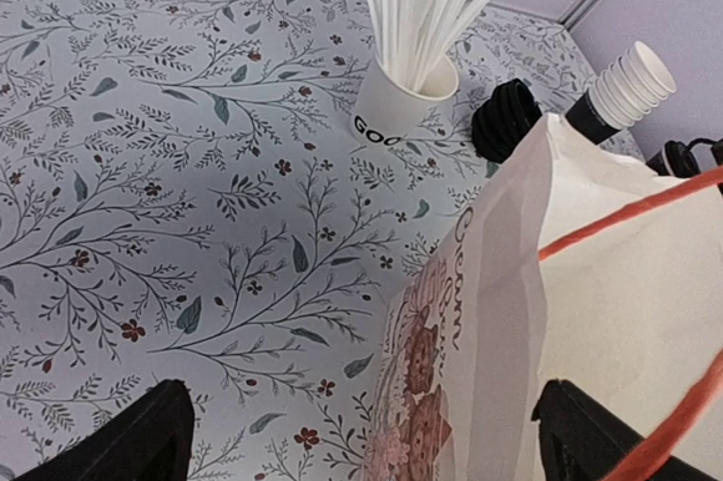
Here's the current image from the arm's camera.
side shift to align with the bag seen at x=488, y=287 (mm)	right: 50
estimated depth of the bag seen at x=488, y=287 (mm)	165
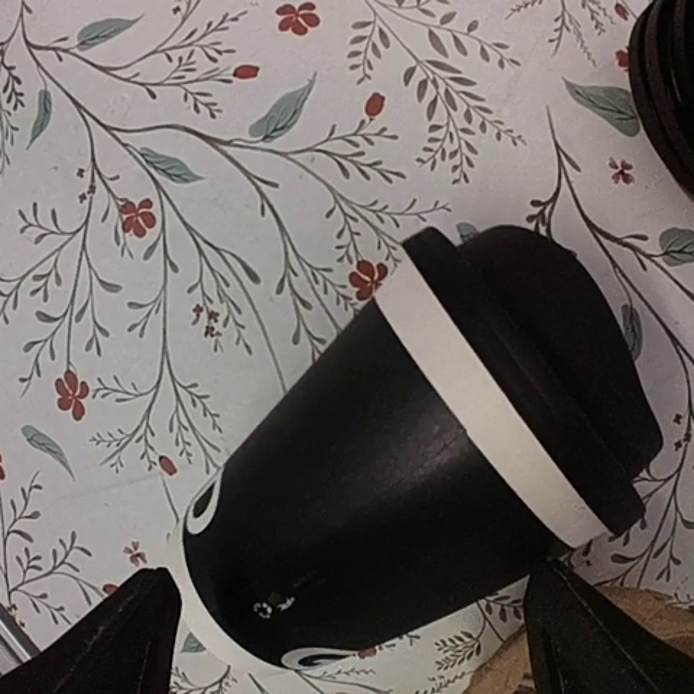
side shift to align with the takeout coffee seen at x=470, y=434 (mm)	right: 21
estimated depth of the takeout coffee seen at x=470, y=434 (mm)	81
